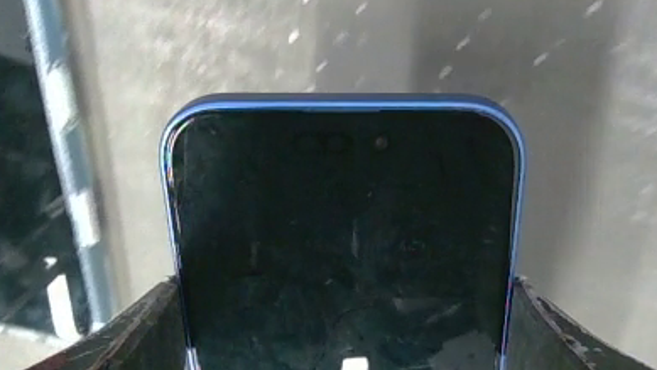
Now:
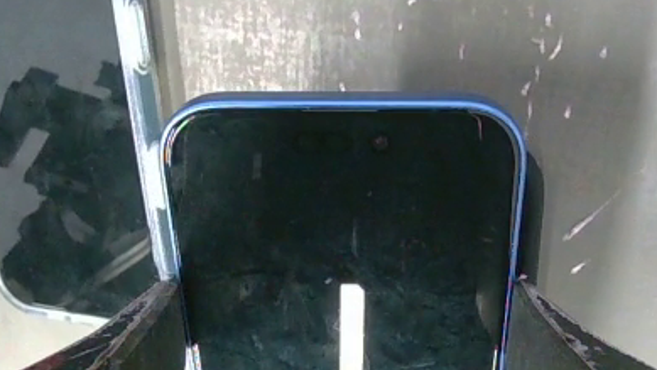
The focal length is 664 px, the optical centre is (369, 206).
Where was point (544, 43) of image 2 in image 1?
hidden
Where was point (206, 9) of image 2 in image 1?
[126, 77]
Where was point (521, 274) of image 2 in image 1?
on the gripper
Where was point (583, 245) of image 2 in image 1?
hidden
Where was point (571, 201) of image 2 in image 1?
hidden
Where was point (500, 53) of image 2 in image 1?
hidden
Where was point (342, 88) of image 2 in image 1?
hidden
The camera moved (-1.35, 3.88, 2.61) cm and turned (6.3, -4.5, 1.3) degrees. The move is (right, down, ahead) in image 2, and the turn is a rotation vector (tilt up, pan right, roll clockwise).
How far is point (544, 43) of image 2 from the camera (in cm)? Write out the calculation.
Match in image 1: hidden, so can't triangulate
Depth by eye ≈ 15.5 cm
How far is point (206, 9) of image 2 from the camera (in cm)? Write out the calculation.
Match in image 1: (126, 77)
Lens distortion: small
Corrected for the turn = (126, 77) rotated by (-6.3, 4.5, -1.3) degrees = (185, 158)
Parallax in y = 158 − 9 = 149 px
Pixels from centre = 158 − 206 = -48 px
Depth = (focal length × move down − pixels from centre × move ahead) ÷ parallax = (664 × 3.88 − (-48) × 2.61) ÷ 149 = (2576.32 − (-125.28)) ÷ 149 = 2701.6 ÷ 149 = 18.1 cm
